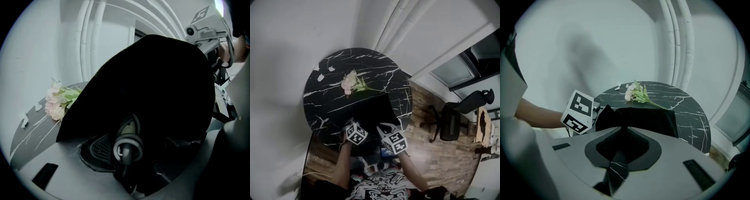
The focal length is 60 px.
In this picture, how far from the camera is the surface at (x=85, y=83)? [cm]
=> 39.2 cm
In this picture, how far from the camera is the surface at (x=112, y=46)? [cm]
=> 66.4 cm
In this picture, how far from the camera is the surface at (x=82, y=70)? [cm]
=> 52.1 cm
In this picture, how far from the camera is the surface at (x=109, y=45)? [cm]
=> 64.2 cm
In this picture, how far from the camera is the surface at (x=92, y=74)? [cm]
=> 60.1 cm
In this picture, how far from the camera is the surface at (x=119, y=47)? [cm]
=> 71.6 cm
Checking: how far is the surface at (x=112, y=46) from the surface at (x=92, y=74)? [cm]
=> 51.8 cm
